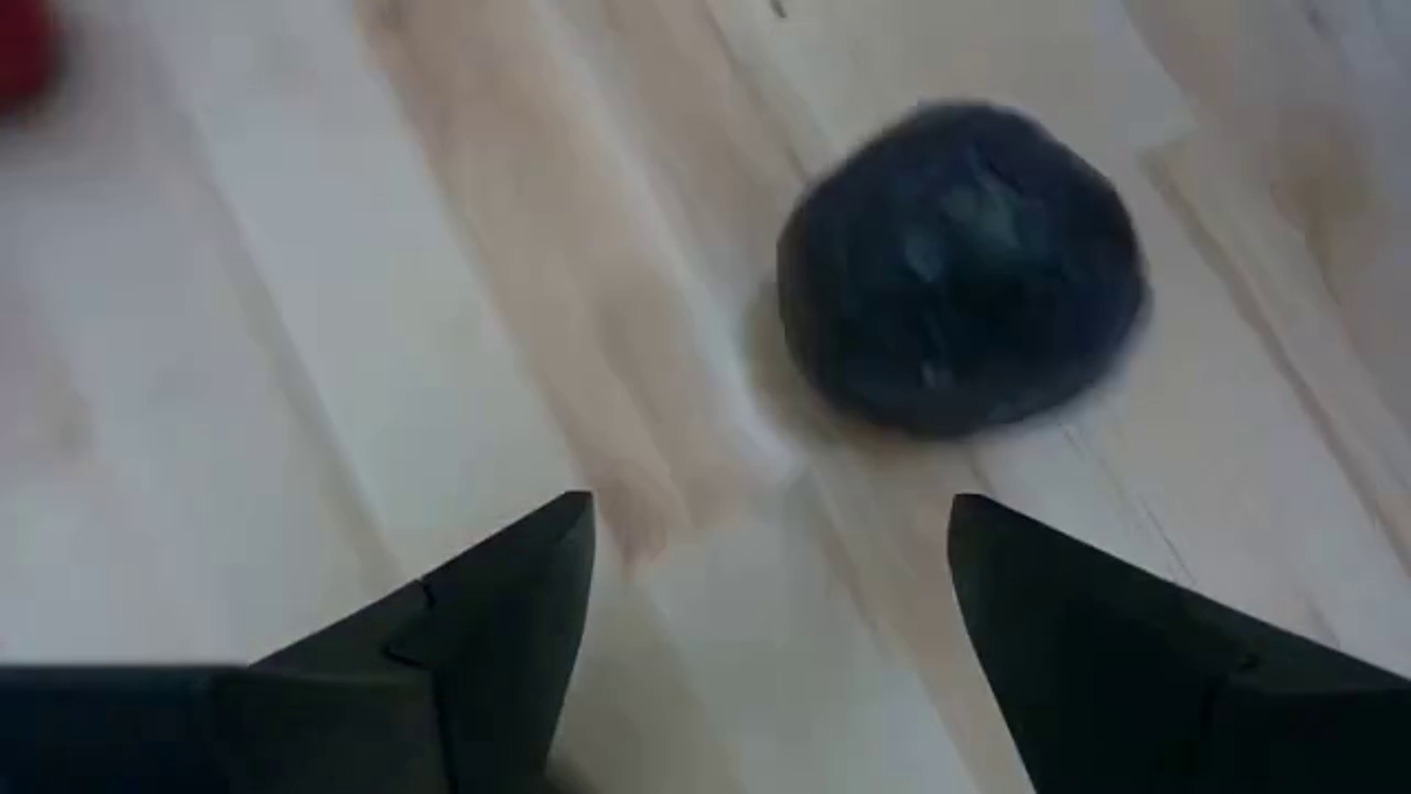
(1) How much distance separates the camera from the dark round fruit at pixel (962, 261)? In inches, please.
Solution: It's about 4.3 in away.
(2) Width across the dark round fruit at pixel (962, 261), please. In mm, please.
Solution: I'd say 58 mm.
